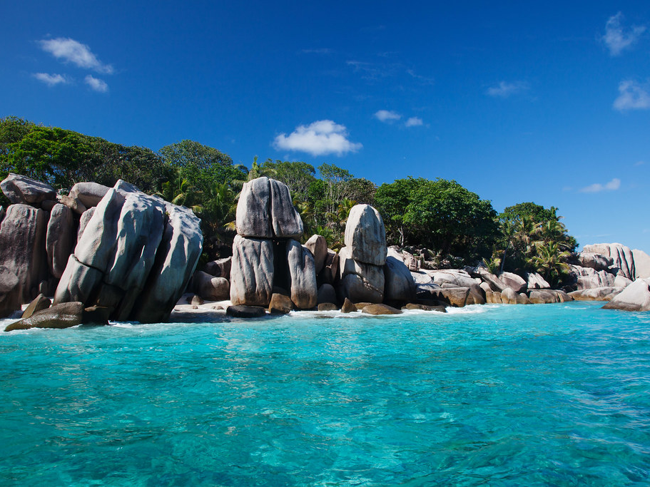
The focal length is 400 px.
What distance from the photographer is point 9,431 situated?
14.5 feet

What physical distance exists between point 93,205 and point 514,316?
17.8 m

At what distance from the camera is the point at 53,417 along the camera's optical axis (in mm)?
4783

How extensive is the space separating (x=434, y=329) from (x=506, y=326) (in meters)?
2.68

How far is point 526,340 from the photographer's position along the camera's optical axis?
10.4 m

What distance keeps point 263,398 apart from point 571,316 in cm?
1615

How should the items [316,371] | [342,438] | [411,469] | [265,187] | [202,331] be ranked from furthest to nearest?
[265,187] → [202,331] → [316,371] → [342,438] → [411,469]

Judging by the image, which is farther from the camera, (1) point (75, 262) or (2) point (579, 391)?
(1) point (75, 262)

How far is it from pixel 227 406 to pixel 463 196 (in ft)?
97.7

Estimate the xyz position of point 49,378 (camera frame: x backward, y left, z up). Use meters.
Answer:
(-6.42, 4.33, -2.14)

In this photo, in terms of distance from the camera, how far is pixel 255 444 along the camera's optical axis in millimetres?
4131

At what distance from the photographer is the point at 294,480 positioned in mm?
3445

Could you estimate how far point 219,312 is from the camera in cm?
1586

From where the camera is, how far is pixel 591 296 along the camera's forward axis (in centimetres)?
3035

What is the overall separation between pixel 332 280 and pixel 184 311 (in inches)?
304

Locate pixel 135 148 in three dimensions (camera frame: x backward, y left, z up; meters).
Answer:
(-32.49, 15.11, 7.59)

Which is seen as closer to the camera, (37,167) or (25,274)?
(25,274)

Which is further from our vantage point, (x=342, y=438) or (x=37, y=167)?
(x=37, y=167)

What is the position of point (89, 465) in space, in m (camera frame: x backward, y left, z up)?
(-3.66, 2.12, -2.00)

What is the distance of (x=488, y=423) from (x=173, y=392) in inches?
166

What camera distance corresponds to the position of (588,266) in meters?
41.4

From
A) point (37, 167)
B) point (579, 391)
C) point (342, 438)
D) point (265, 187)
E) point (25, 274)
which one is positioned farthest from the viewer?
point (37, 167)

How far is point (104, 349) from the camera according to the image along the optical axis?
880 centimetres
